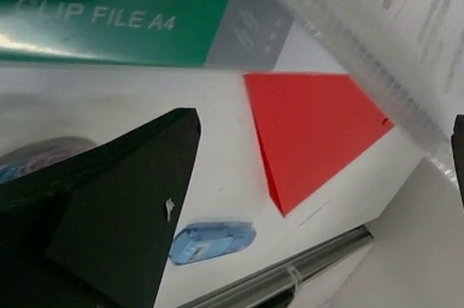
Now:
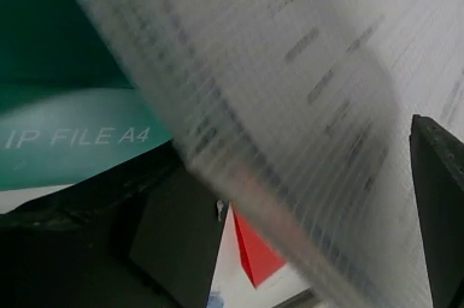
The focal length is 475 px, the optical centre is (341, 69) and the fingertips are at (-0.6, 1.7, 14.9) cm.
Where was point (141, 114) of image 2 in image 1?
[167, 2]
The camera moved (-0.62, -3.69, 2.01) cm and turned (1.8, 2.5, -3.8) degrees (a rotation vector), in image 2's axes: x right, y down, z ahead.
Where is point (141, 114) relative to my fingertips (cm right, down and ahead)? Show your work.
In image 1: (167, 2)
Lens distortion: small
With the camera's turn undone = (167, 2) rotated by (-1.8, -2.5, 3.8) degrees = (148, 4)
Disparity in y = 4 - 114 = -110 px
Pixels from centre = 4 - 69 = -65 px
Depth = (focal length * move down - pixels from centre * move ahead) / disparity = (475 * (-3.69) - (-65) * 2.01) / (-110) = (-1752.75 - (-130.65)) / (-110) = -1622.1 / (-110) = 14.7 cm
Right of the camera = (x - centre x) * depth / focal length = (141 - 341) * 14.7 / 475 = -6.2 cm
Down from the camera = (y - centre y) * depth / focal length = (114 - 69) * 14.7 / 475 = 1.4 cm
From the fingertips = (right, down, depth) - fingertips = (-6.2, 1.4, 14.7) - (-0.6, 1.7, 14.9) = (-5.6, -0.3, -0.2) cm
Would closing now pinch that exact spot? no
